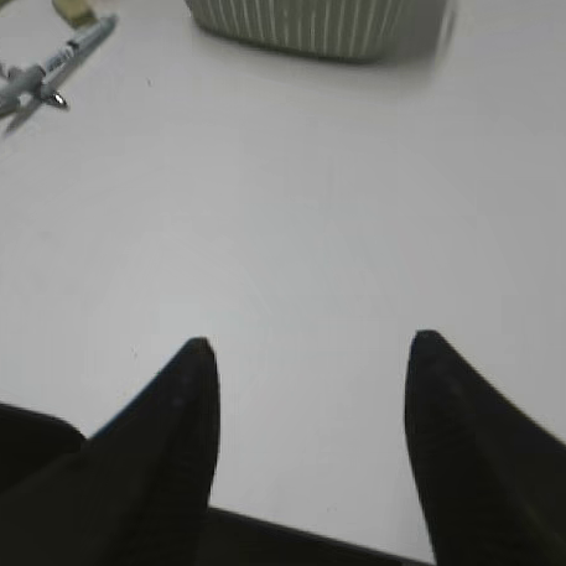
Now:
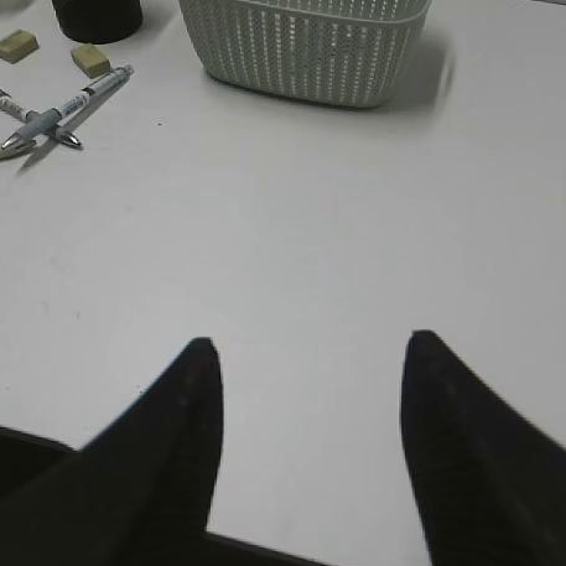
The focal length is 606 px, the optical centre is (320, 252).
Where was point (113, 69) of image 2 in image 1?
[97, 19]
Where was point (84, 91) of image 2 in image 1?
[68, 45]
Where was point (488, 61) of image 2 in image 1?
[493, 6]
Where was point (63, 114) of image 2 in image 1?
[47, 71]
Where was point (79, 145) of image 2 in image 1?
[65, 105]
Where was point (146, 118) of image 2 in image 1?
[134, 73]
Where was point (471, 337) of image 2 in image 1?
[469, 305]
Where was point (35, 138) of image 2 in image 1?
[18, 97]
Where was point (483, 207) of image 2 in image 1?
[484, 168]
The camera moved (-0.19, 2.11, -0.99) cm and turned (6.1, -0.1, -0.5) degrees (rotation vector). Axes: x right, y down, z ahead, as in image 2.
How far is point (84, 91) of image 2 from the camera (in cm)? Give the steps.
In image 1: (68, 45)
Lens distortion: small
Corrected for the turn = (68, 45) rotated by (-6.1, 0.1, 0.5) degrees = (78, 113)
Shift in y = 113 - 91 = 22 px
Pixels from centre = 113 - 252 = -139 px
Depth = (focal length * move down - pixels from centre * move ahead) / shift = (606 * 2.11 - (-139) * (-0.99)) / 22 = (1278.66 - 137.61) / 22 = 1141.05 / 22 = 51.9 cm
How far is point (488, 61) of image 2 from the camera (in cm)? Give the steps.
In image 1: (493, 6)
Lens distortion: small
Corrected for the turn = (493, 6) rotated by (-6.1, 0.1, 0.5) degrees = (490, 80)
Shift in y = 80 - 61 = 19 px
Pixels from centre = 80 - 252 = -172 px
Depth = (focal length * move down - pixels from centre * move ahead) / shift = (606 * 2.11 - (-172) * (-0.99)) / 19 = (1278.66 - 170.28) / 19 = 1108.38 / 19 = 58.3 cm
